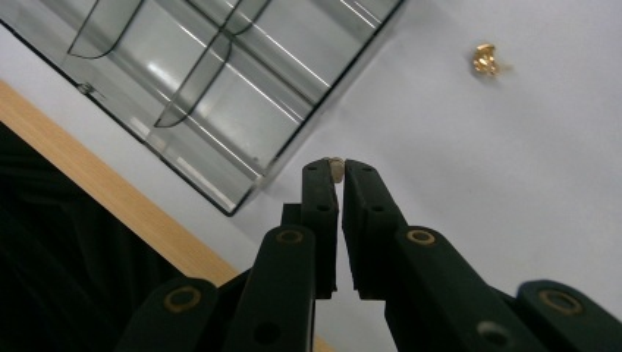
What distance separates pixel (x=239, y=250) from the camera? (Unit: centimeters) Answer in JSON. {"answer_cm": 19.1}
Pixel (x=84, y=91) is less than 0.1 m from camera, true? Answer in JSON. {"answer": false}
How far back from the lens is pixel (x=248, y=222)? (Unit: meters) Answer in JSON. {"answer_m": 0.188}
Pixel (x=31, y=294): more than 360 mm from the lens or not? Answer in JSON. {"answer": false}
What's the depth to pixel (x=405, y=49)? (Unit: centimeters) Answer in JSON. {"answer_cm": 16.2}
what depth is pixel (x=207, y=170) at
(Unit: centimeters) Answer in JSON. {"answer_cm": 18.6}
